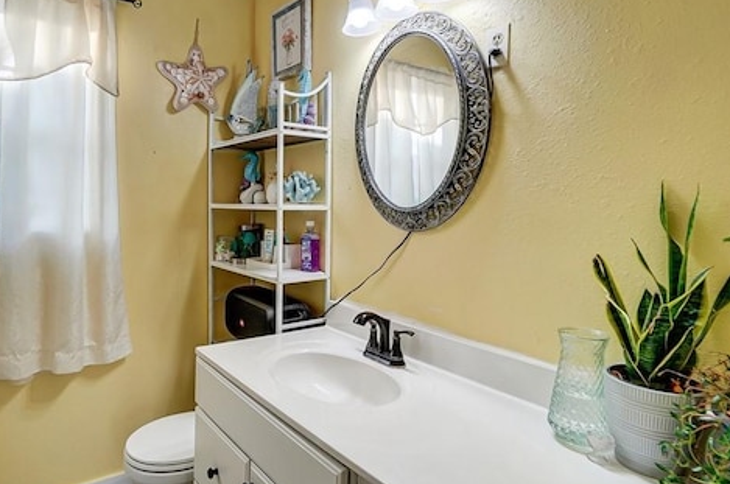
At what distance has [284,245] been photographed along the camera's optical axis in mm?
1783

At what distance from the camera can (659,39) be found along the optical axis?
3.04ft

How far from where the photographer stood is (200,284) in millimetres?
2044

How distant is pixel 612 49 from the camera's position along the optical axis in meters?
0.99

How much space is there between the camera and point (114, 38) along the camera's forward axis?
164 cm

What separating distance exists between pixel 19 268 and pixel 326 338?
1169 mm

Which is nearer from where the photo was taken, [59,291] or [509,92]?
[509,92]

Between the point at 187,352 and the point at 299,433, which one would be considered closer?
the point at 299,433

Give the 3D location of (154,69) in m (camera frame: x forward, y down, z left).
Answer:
(1.79, -0.78, 0.95)

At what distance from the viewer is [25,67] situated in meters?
1.44

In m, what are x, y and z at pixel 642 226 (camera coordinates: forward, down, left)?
(0.98, -0.04, -0.57)

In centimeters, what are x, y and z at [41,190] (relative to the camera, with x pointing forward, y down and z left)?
(152, -20, 124)

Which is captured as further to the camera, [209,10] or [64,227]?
[209,10]

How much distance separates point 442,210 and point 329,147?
1.97 ft

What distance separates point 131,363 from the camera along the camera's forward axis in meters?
1.87

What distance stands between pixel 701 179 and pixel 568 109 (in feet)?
0.98

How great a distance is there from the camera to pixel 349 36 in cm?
157

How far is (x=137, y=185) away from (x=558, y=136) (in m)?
1.64

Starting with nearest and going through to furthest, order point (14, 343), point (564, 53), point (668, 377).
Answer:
point (668, 377)
point (564, 53)
point (14, 343)

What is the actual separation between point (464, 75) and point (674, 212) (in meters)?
0.61

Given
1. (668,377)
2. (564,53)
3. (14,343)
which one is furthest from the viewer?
(14,343)

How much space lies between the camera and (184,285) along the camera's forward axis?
6.53ft

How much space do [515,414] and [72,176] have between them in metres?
1.71
